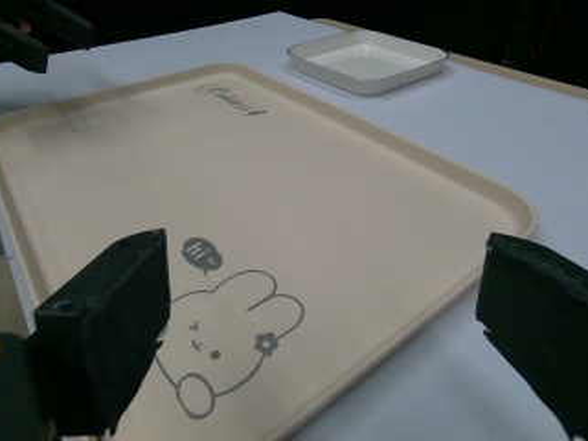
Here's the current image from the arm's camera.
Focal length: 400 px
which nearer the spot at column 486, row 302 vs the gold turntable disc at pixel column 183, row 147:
can't see any gold turntable disc
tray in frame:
1
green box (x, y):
green box not visible
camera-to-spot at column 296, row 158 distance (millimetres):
311
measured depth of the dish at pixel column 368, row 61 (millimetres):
487
